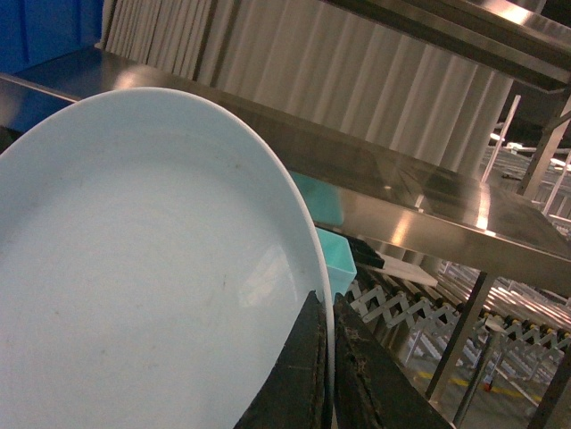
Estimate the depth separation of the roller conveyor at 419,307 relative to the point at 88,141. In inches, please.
50.9 in.
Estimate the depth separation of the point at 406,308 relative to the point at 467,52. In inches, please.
14.2 in.
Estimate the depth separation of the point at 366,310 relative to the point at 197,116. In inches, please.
50.1 in.
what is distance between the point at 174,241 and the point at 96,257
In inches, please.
1.3 in.
